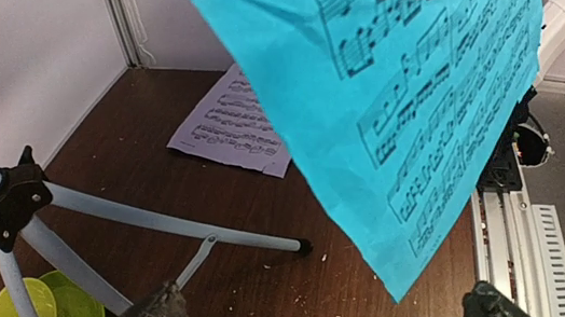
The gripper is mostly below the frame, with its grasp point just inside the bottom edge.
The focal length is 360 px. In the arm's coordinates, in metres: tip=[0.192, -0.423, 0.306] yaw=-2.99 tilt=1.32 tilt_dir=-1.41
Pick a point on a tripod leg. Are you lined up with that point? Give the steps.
Tripod leg: at (39, 236)
Going straight down, the gripper lands: below the image
Error right in the image ~ -0.194 m
Error up in the image ~ 0.053 m
Image right, in the arm's axes = (cos(yaw), sin(yaw)) = (cos(-2.99), sin(-2.99)) = (-0.989, -0.151)
Image up, in the arm's axes = (-sin(yaw), cos(yaw)) = (0.151, -0.989)
Move = error right * image right + error up * image up = -0.194 * (-0.989, -0.151) + 0.053 * (0.151, -0.989) = (0.200, -0.023) m
Goal = tip + move = (0.192, -0.423) + (0.200, -0.023) = (0.392, -0.446) m
Distance to move = sqrt(0.200**2 + (-0.023)**2) = 0.201 m
Lined up (within 0.02 m)? 0.201 >= 0.02, so no
